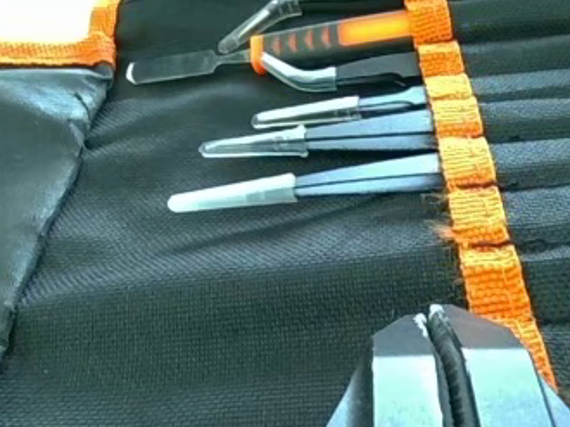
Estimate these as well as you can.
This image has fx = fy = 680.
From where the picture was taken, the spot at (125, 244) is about 14.7 centimetres away.
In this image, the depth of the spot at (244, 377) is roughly 11.5 centimetres.
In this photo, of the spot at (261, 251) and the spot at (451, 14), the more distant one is the spot at (451, 14).
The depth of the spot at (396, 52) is 18.1 centimetres.
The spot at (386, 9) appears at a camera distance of 19.2 centimetres.
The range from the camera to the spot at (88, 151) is 17.3 centimetres.
